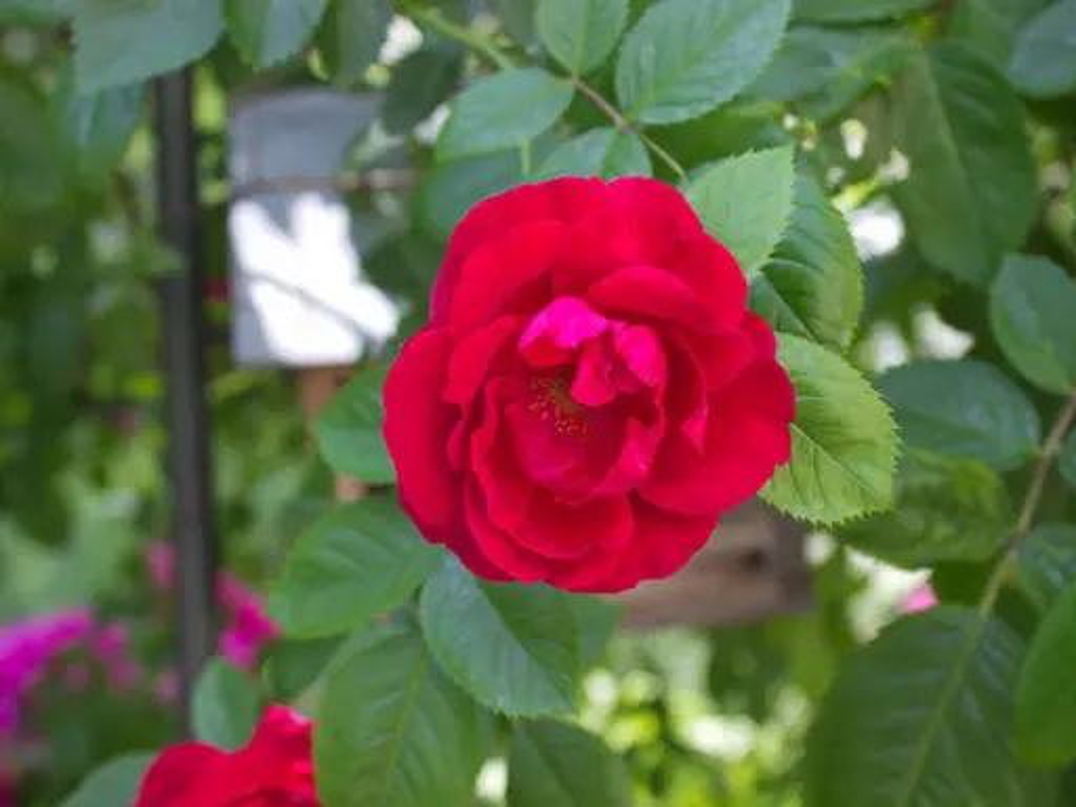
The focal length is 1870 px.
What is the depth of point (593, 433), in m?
0.37
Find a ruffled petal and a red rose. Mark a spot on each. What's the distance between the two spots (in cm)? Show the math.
Ruffled petal: at (423, 431), depth ≈ 36.4 cm
Red rose: at (583, 389), depth ≈ 35.2 cm
Difference in the image plane ≈ 3.2 cm
Depth difference = 36.4 - 35.2 = 1.2 cm
Distance = √(difference in the image plane² + depth difference²) = √(3.2² + 1.2²) = 3.4 cm
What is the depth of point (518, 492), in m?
0.36
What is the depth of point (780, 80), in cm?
46.3
